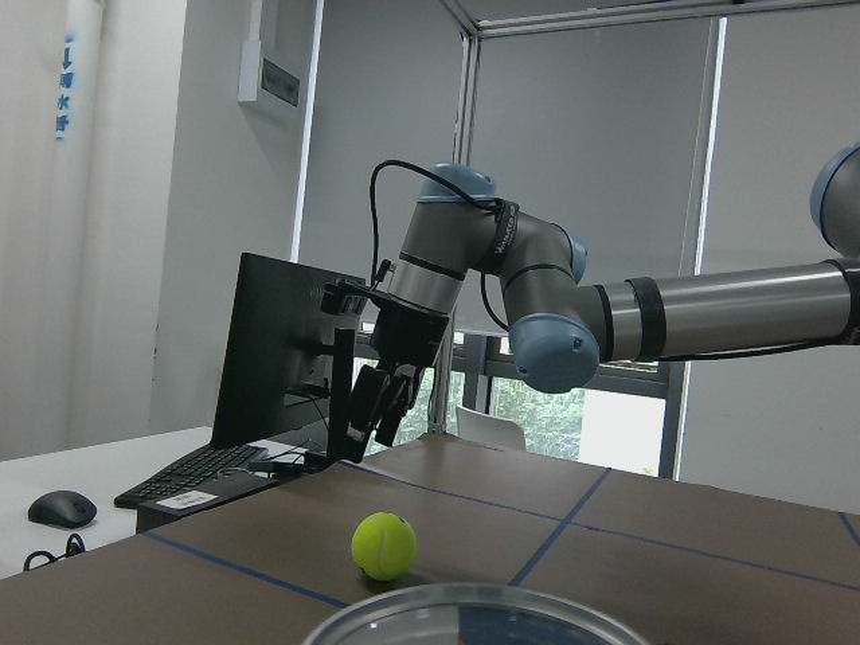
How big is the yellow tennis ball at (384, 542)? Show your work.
True size ≈ 6.4 cm
Edges: (369, 575), (398, 516)
Size in the image = √((398 - 369)² + (575 - 516)²) = 66 px
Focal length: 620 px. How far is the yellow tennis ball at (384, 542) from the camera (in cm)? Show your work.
Depth = focal length × true size / size in the image = 620 × 6.4 / 66 = 60.1 cm
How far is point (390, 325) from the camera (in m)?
0.636
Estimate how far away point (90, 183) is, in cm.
232.8
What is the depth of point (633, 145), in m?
2.411
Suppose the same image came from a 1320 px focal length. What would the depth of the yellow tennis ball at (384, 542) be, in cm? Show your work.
Depth = focal length × true size / size in the image = 1320 × 6.4 / 66 = 128.0 cm
